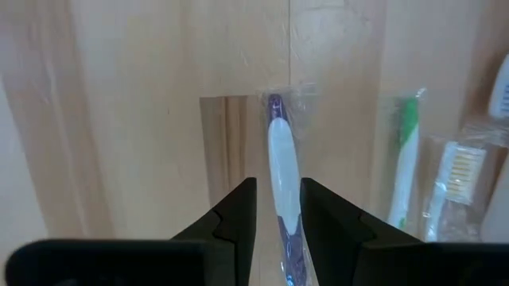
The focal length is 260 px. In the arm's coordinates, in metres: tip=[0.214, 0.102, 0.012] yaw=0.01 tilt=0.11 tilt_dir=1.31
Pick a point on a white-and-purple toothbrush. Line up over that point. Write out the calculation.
White-and-purple toothbrush: pixel (277, 136)
Where the gripper would land: (275, 172)
Error right in the image ~ 0.001 m
Error up in the image ~ 0.018 m
Image right, in the arm's axes = (cos(yaw), sin(yaw)) = (cos(0.01), sin(0.01)) = (1.000, 0.010)
Image up, in the arm's axes = (-sin(yaw), cos(yaw)) = (-0.010, 1.000)
Move = error right * image right + error up * image up = 0.001 * (1.000, 0.010) + 0.018 * (-0.010, 1.000) = (0.001, 0.018) m
New position = tip + move = (0.214, 0.102) + (0.001, 0.018) = (0.215, 0.120) m
Distance to move = sqrt(0.001**2 + 0.018**2) = 0.018 m
Lined up before the move (within 0.02 m)? 0.018 < 0.02, so yes
